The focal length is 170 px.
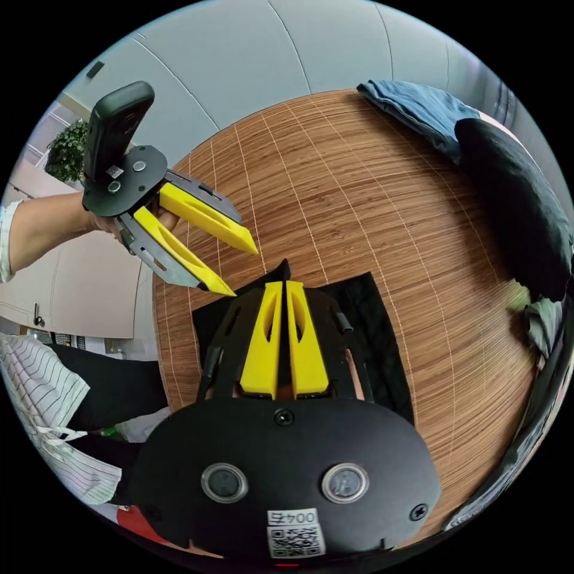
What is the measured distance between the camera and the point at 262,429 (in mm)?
41

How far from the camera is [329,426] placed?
0.136ft
